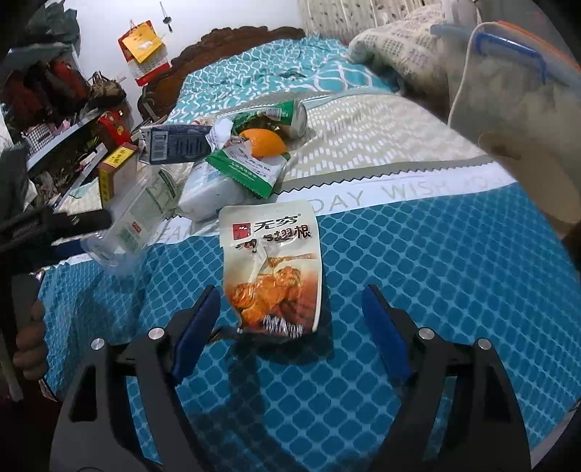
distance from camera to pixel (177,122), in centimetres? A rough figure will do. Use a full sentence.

The camera sees pixel (177,122) at a depth of 74 cm.

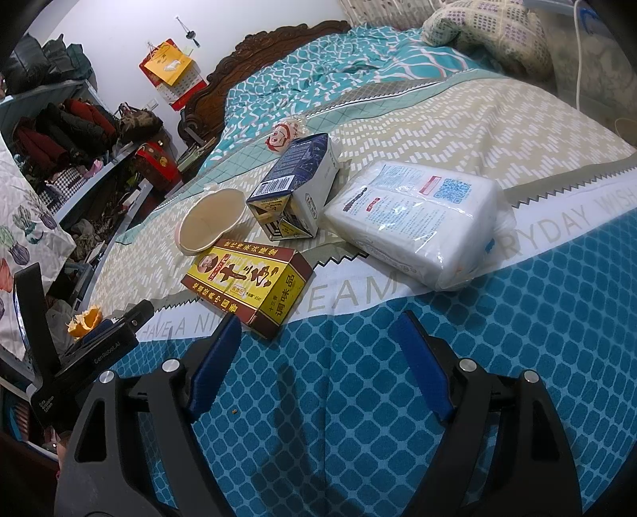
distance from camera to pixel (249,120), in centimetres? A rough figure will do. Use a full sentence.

The camera sees pixel (249,120) at a depth of 87 cm.

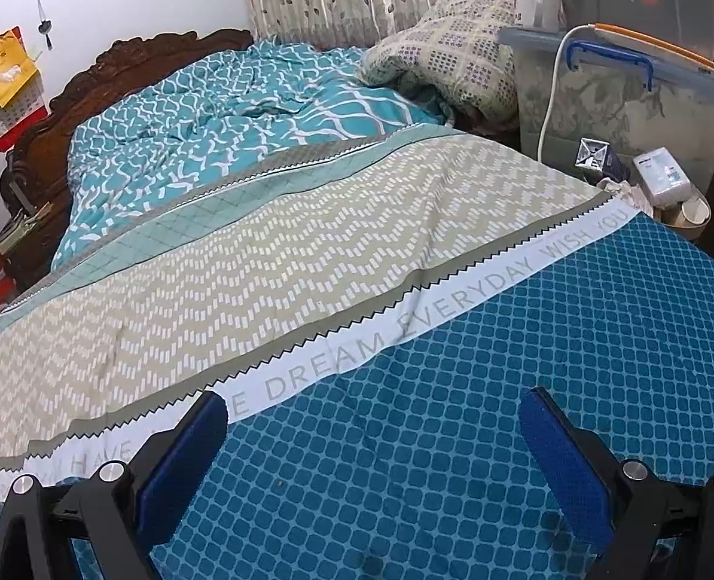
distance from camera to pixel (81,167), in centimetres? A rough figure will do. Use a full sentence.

The camera sees pixel (81,167) at a depth of 125 cm.

